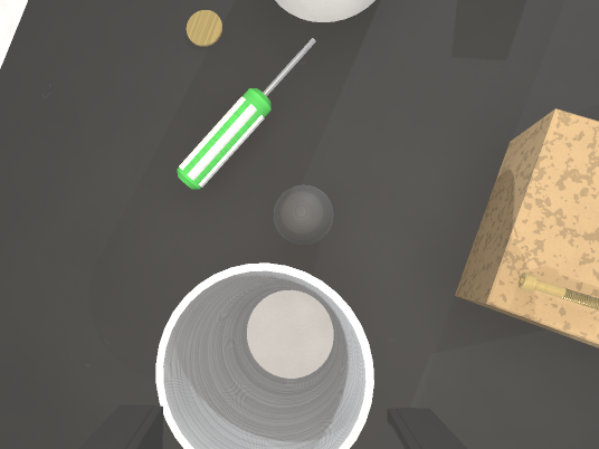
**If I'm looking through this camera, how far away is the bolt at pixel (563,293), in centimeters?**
It's roughly 20.0 cm from the lens.

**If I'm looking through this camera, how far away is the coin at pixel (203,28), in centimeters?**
It's roughly 29.1 cm from the lens.

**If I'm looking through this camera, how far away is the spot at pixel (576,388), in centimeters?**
It's roughly 25.5 cm from the lens.

